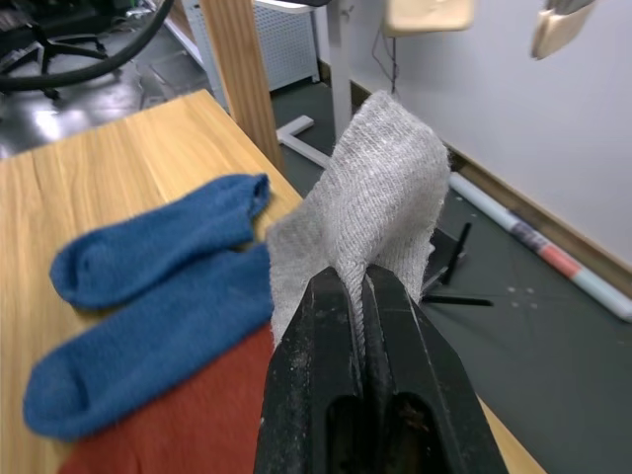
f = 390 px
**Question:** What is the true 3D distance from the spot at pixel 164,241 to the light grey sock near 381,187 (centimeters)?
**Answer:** 25.3 cm

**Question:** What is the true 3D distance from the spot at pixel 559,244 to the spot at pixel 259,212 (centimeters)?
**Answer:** 97.0 cm

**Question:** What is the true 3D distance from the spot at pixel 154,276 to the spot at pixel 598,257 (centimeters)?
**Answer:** 103.7 cm

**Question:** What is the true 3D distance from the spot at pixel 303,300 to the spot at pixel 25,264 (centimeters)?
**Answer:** 34.0 cm

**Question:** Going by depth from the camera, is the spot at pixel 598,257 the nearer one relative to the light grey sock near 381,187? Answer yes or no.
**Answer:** no

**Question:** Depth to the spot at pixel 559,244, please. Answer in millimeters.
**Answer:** 1011 mm

